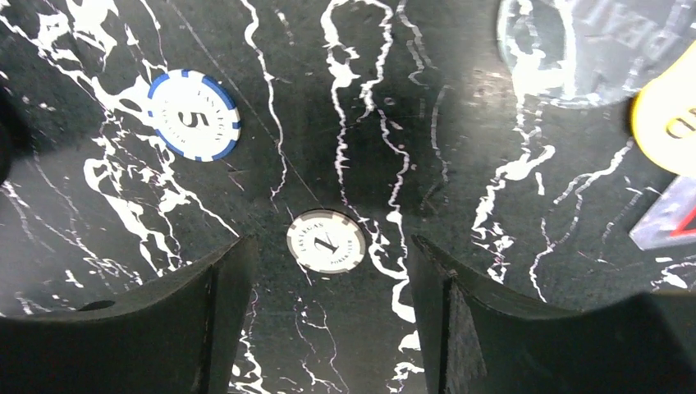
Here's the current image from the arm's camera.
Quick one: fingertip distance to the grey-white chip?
2.9 centimeters

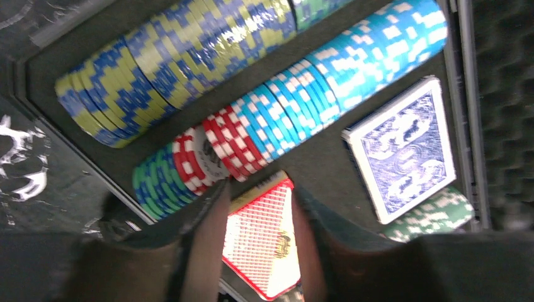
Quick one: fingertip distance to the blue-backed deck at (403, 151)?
10.1 centimeters

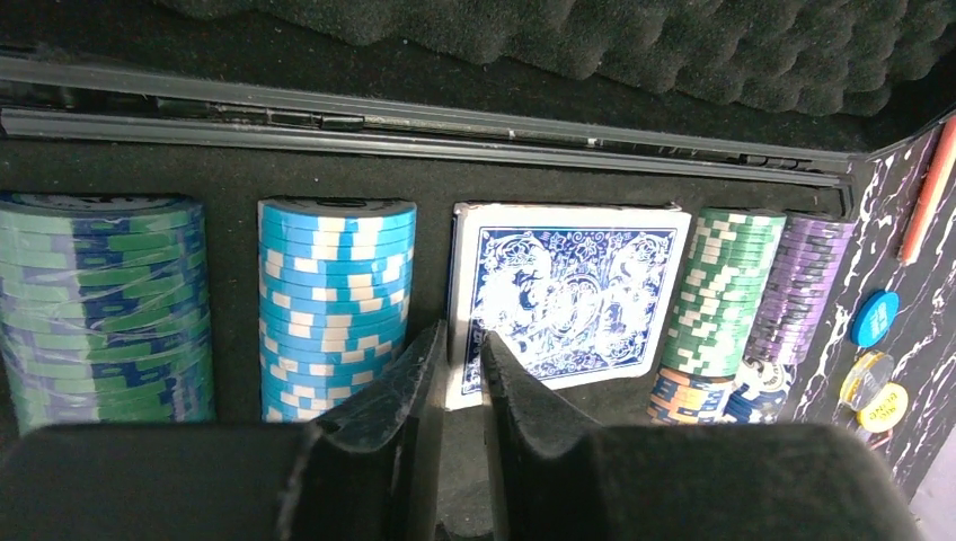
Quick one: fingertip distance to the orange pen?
40.1 centimeters

